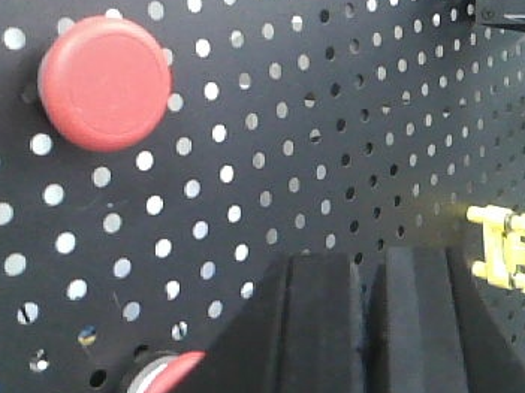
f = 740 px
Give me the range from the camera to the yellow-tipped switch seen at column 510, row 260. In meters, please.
Roughly 0.379 meters.
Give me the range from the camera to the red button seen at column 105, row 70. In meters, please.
Roughly 0.209 meters.
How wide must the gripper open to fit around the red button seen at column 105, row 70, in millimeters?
That'd be about 37 millimeters.
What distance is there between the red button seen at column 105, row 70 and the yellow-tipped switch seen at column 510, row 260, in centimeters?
Around 24.2 centimeters.
